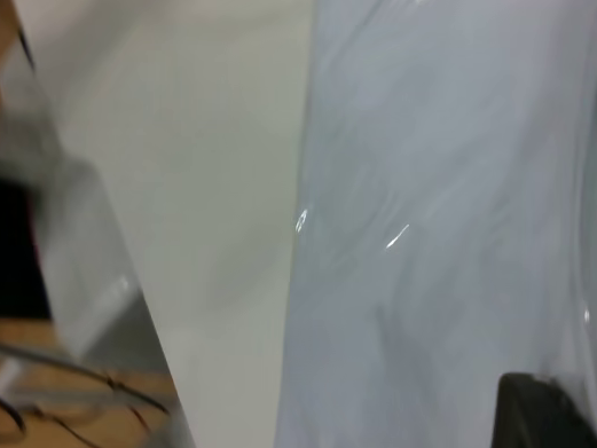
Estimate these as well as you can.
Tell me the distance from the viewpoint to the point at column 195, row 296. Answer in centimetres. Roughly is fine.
35 centimetres
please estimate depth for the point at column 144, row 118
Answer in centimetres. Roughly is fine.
41 centimetres
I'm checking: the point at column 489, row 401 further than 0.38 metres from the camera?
Nope
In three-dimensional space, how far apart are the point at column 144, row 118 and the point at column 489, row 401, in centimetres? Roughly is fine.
30 centimetres
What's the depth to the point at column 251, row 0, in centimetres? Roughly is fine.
37 centimetres
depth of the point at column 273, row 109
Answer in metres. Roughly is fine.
0.34 metres
